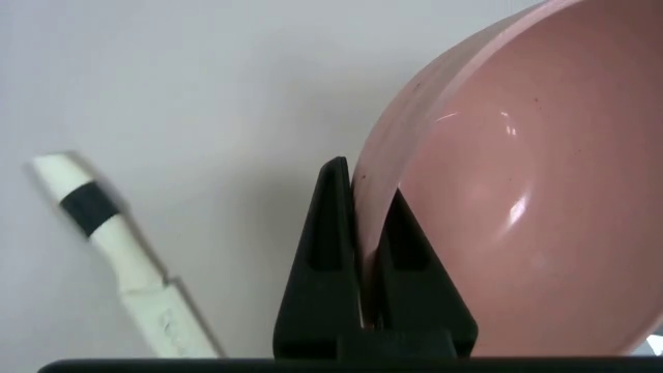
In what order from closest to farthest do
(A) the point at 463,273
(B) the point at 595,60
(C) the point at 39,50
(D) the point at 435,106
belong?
(D) the point at 435,106
(B) the point at 595,60
(A) the point at 463,273
(C) the point at 39,50

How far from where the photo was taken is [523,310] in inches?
6.09

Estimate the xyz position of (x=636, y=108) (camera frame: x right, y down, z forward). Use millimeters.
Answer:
(118, -32, 129)

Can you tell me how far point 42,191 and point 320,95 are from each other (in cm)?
20.4

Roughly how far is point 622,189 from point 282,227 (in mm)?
193

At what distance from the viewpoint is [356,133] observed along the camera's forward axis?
0.280 meters

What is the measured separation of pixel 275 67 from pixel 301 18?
5.6 centimetres

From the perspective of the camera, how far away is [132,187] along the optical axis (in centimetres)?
23.1

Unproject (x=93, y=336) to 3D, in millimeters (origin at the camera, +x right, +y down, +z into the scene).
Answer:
(-145, 89, 207)

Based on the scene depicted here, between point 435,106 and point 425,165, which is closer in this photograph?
point 435,106

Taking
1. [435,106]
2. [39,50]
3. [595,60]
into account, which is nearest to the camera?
[435,106]

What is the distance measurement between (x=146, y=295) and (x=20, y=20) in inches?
8.39

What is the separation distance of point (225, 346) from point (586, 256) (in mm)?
212

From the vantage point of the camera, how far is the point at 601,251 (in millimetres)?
151

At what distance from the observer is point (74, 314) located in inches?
8.15

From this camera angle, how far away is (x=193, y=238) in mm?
232

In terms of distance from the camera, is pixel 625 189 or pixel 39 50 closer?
pixel 625 189

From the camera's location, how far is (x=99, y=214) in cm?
20.9

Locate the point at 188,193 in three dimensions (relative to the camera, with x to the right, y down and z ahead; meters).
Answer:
(-0.100, 0.002, 0.238)

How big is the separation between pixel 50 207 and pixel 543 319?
0.287 metres

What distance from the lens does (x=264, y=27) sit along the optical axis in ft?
0.923

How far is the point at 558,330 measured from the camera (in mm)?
148
